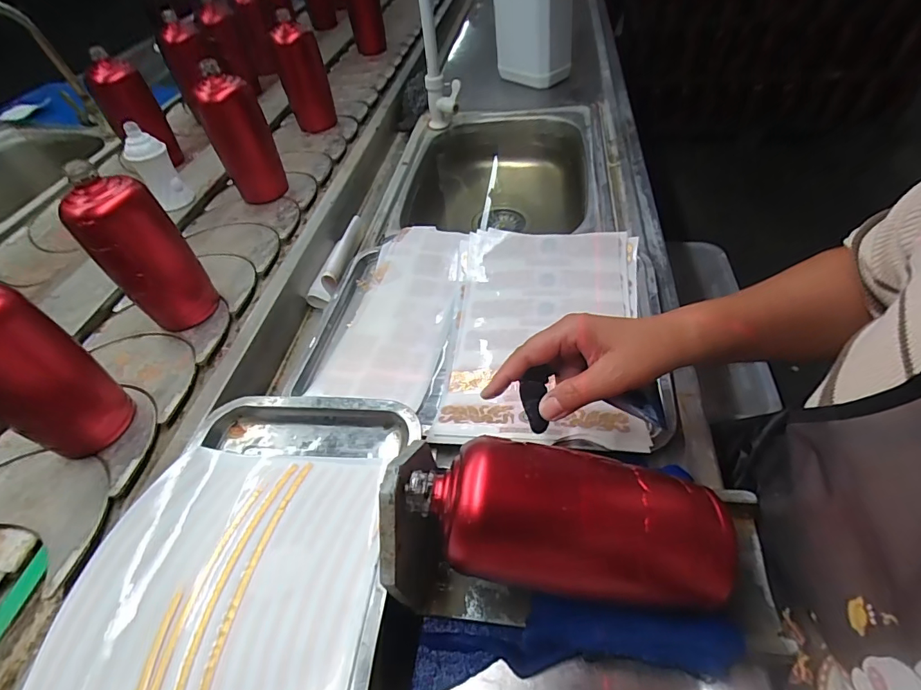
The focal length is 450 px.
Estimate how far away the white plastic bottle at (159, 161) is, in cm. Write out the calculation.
Opposite edges: (123, 124), (191, 202)
Actual size ~ 15.7 cm
Size in pixels = sqrt((191 - 123)**2 + (202 - 124)**2) = 103 px
Distance from the camera = focal length * actual size / size in pixels = 450 * 15.7 / 103 = 68.6 cm
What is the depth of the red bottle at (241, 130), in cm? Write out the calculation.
Opposite edges: (207, 58), (268, 202)
Actual size ~ 23.2 cm
Size in pixels = sqrt((268 - 207)**2 + (202 - 58)**2) = 156 px
Distance from the camera = focal length * actual size / size in pixels = 450 * 23.2 / 156 = 66.9 cm
